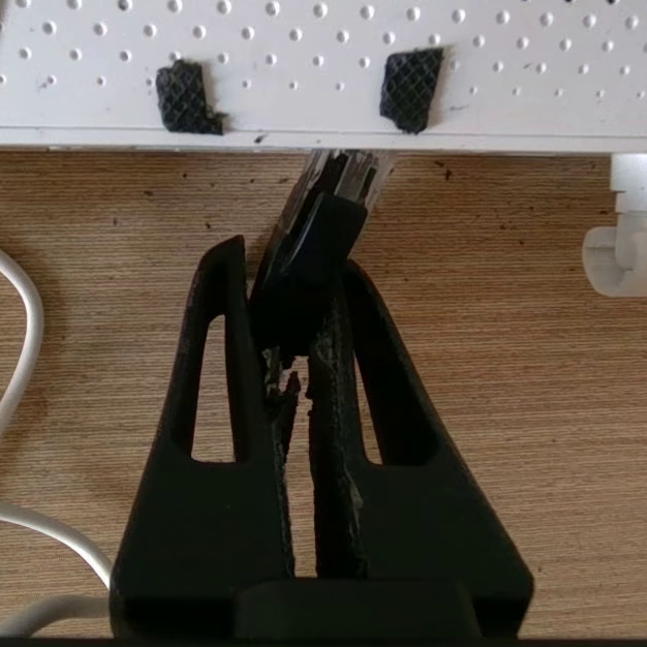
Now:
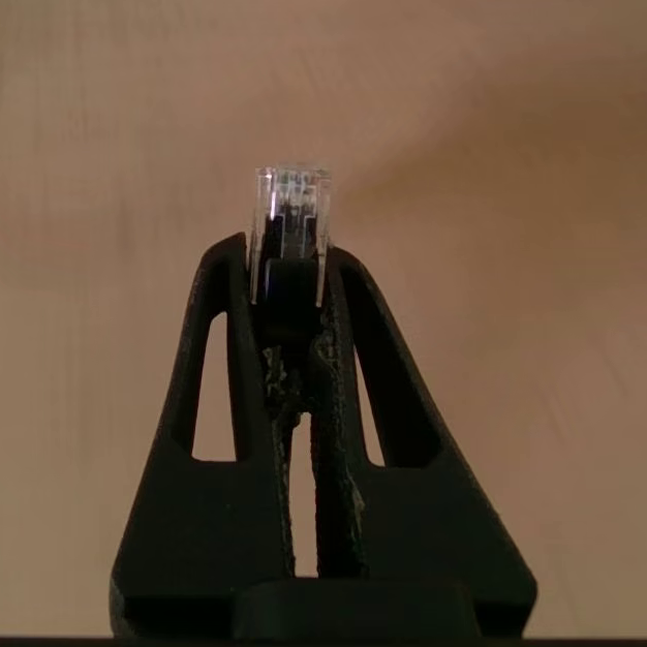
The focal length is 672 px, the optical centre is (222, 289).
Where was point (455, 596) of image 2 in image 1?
on the gripper
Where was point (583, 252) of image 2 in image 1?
out of view
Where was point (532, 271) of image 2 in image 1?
out of view
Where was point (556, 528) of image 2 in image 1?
out of view
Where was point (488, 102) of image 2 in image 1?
out of view
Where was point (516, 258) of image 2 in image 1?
out of view
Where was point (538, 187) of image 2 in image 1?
out of view
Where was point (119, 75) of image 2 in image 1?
hidden
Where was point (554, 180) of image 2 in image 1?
out of view
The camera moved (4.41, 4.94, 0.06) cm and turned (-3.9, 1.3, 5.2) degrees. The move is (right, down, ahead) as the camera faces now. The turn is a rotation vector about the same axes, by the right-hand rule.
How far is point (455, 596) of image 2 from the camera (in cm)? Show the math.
Match in image 1: it moves with the camera, so can't triangulate
Depth ≈ 6.3 cm
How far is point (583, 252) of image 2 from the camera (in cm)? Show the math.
Match in image 1: out of view, so can't triangulate
Depth ≈ 16.7 cm
